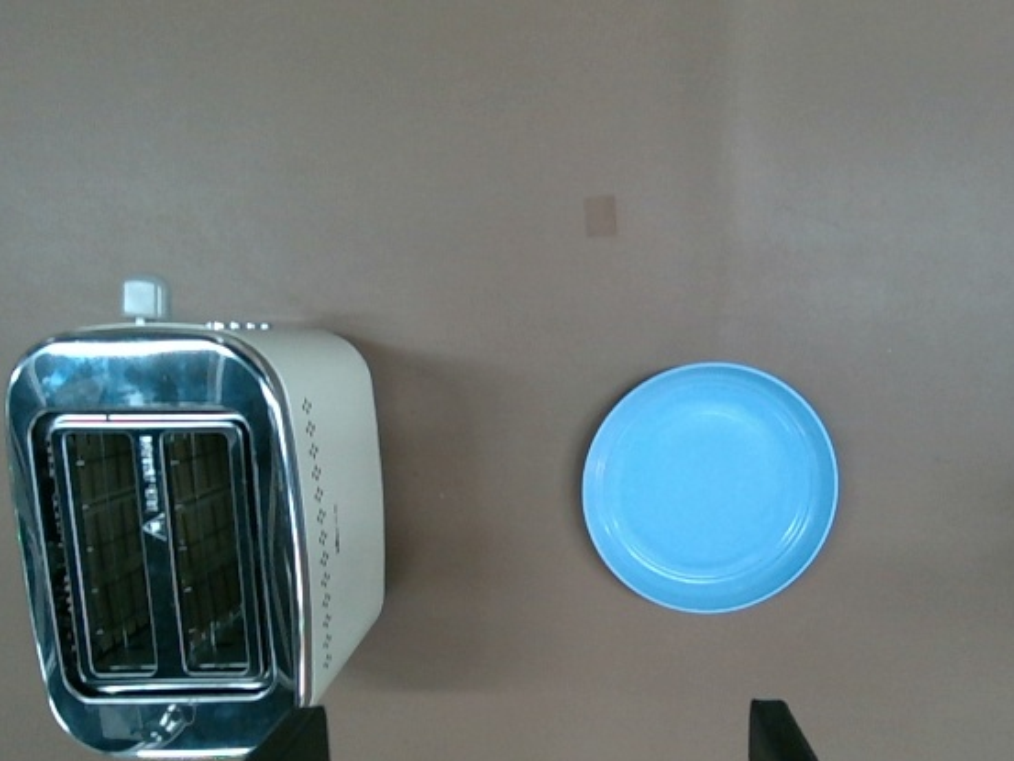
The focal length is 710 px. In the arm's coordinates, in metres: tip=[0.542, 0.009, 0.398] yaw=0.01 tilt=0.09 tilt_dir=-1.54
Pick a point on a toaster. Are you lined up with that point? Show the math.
Toaster: pixel (198, 490)
Spot straight below the gripper: (575, 436)
Offset right in the picture ≈ -0.210 m
Offset up in the picture ≈ 0.000 m
Picture right, in the arm's axes = (cos(yaw), sin(yaw)) = (cos(0.01), sin(0.01)) = (1.000, 0.010)
Picture up, in the arm's axes = (-sin(yaw), cos(yaw)) = (-0.010, 1.000)
Move = offset right * picture right + offset up * picture up = -0.210 * (1.000, 0.010) + 0.000 * (-0.010, 1.000) = (-0.210, -0.002) m
New position = tip + move = (0.542, 0.009) + (-0.210, -0.002) = (0.332, 0.007) m
Distance to move = sqrt((-0.210)^2 + (-0.002)^2) = 0.210 m
Lined up (within 0.02 m)? 0.210 >= 0.02, so no
